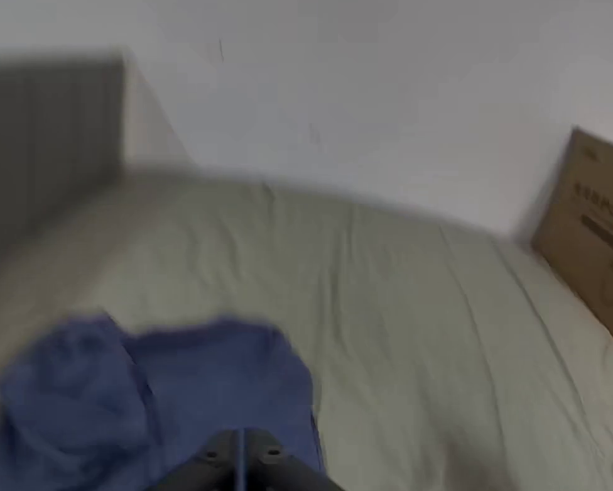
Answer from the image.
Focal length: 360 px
1. In terms of depth, which comes first from the camera: point column 407, row 178 or point column 451, row 486?
(a) point column 407, row 178
(b) point column 451, row 486
(b)
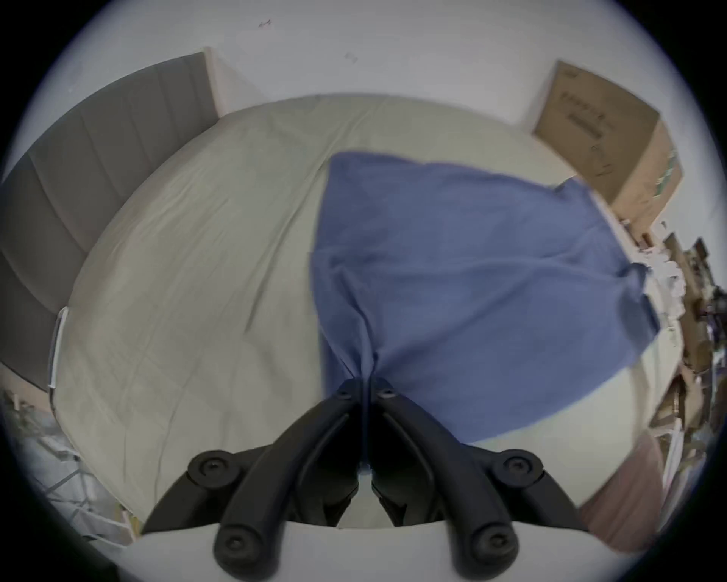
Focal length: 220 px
2. In terms of depth, which comes first from the camera: point column 387, row 266 or point column 512, row 191?
(a) point column 512, row 191
(b) point column 387, row 266
(b)
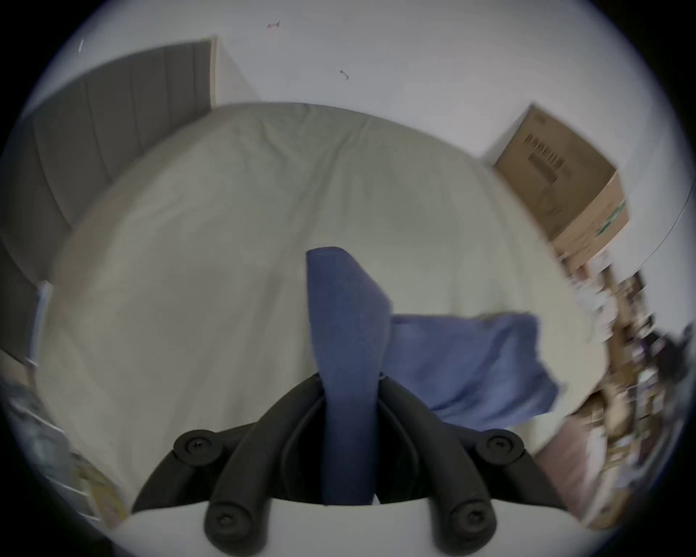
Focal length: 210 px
3. In terms of depth, which comes first from the camera: point column 475, row 169 or point column 409, row 176?
(a) point column 475, row 169
(b) point column 409, row 176
(b)
